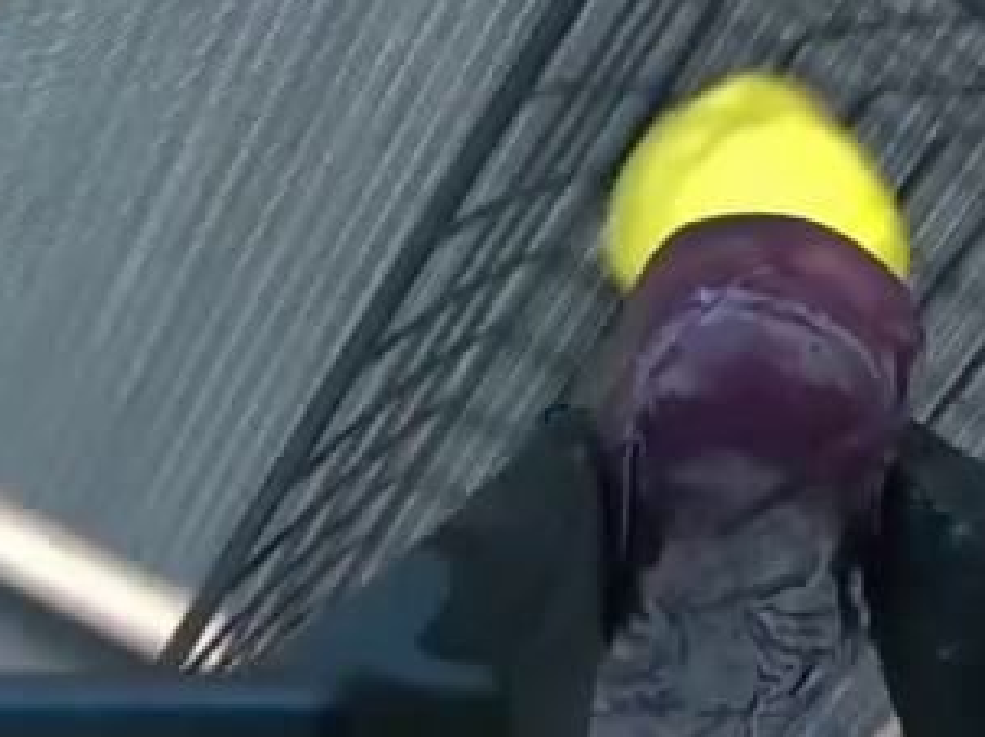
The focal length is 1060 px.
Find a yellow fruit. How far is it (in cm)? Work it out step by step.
Position in the image: (745, 180)
Opposite edges: (613, 187), (880, 171)
Apparent size = sqrt((880 - 613)**2 + (187 - 171)**2) = 267 px
True size ~ 6.5 cm
Distance from the camera = focal length * true size / apparent size = 1060 * 6.5 / 267 = 25.8 cm
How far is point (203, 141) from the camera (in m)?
0.300
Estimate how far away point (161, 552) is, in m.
0.336
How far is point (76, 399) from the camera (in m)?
0.321
